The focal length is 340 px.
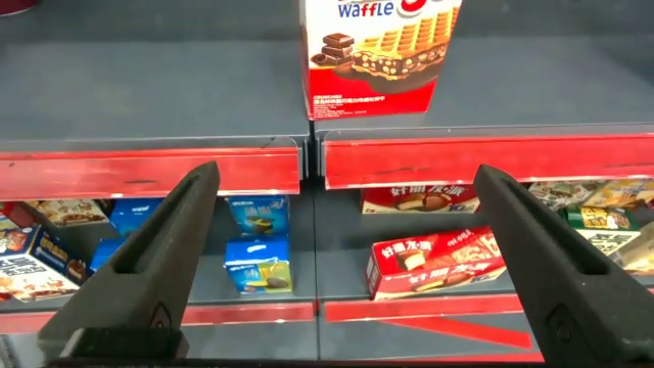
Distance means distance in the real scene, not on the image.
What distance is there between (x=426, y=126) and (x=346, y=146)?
66 millimetres

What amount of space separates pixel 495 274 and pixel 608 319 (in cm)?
60.1

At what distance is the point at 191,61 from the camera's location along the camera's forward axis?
32.1cm

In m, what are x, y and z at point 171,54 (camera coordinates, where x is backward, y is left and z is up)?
(-0.330, 0.153, 0.128)

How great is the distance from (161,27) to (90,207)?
443 mm

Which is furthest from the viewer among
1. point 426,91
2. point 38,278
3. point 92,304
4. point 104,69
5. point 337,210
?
point 337,210

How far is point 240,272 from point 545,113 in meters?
0.455

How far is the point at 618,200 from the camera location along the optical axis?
565mm

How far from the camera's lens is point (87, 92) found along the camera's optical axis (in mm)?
294

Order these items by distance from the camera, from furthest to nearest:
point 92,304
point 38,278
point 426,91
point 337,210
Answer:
point 337,210 > point 38,278 > point 426,91 > point 92,304

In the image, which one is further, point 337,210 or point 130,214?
point 337,210

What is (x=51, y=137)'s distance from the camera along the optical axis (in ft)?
0.848

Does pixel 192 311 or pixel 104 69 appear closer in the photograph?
pixel 104 69

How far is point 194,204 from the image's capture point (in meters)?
0.099

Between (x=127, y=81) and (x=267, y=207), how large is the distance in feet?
1.037

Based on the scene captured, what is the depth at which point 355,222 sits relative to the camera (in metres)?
0.708

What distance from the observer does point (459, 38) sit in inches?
13.49

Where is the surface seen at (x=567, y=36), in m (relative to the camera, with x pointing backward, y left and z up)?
(-0.345, -0.253, 0.154)

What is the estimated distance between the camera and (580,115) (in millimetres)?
273

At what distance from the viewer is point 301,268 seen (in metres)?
0.647

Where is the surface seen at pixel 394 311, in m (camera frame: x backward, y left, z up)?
(-0.619, -0.129, -0.237)

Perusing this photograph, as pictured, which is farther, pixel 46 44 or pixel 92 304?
pixel 46 44

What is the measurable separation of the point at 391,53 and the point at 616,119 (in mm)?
201
